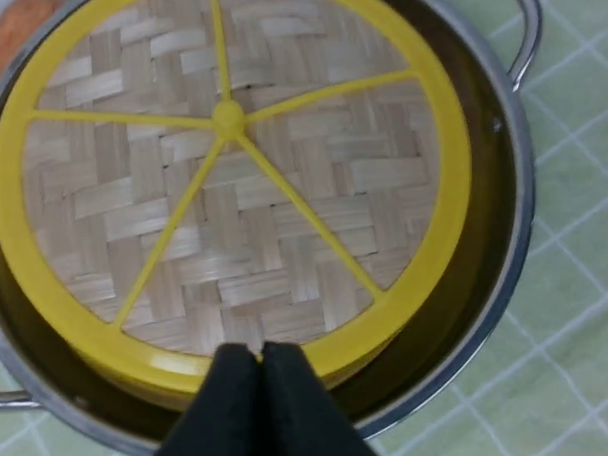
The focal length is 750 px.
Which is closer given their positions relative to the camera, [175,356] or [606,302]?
[175,356]

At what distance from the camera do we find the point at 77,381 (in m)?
0.316

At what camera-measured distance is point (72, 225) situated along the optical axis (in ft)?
0.997

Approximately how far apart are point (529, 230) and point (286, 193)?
0.112m

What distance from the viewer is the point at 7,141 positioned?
31.8 cm

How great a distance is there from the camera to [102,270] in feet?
0.981

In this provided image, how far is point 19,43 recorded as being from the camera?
0.401m

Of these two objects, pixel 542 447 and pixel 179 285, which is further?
pixel 542 447

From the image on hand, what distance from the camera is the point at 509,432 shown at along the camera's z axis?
37.7 centimetres

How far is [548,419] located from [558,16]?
9.49 inches

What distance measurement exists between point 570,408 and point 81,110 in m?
0.273

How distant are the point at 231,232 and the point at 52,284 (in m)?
0.076

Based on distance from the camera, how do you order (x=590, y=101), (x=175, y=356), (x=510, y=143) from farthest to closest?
(x=590, y=101), (x=510, y=143), (x=175, y=356)

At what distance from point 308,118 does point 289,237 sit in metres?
0.054

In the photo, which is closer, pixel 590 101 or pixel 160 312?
pixel 160 312

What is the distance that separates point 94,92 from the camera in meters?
0.324

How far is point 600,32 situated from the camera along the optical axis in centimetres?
46.4

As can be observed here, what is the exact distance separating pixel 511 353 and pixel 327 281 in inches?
5.23

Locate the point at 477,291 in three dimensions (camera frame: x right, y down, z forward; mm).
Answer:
(76, 28, 337)

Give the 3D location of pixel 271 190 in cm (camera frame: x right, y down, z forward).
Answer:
(-1.3, -1.5, 31.1)

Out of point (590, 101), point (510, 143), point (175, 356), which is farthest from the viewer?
point (590, 101)

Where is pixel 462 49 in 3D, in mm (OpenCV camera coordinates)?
(79, -89, 383)

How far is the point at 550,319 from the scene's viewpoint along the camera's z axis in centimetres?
40.0
